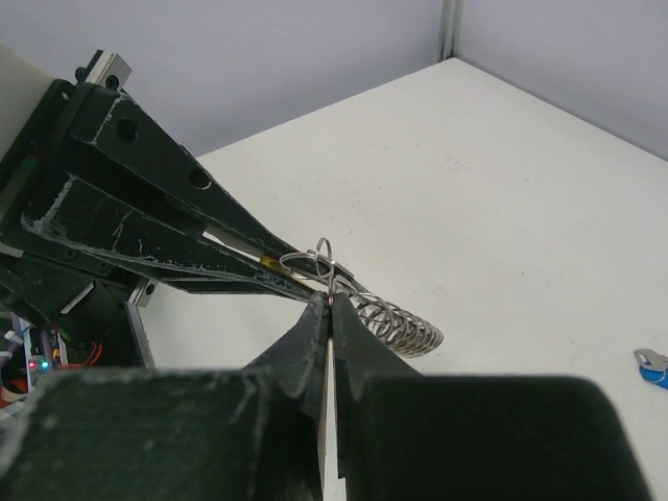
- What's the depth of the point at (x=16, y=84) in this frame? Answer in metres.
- 0.126 metres
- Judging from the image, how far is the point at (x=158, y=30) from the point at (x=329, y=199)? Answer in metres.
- 0.346 metres
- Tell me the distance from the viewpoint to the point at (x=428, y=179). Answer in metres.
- 0.576 metres
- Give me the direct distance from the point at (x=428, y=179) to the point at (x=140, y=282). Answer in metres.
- 0.453 metres
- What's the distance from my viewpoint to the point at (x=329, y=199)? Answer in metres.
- 0.567 metres
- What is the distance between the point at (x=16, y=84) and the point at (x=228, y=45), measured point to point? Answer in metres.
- 0.584 metres
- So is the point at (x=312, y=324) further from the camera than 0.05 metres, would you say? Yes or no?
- yes
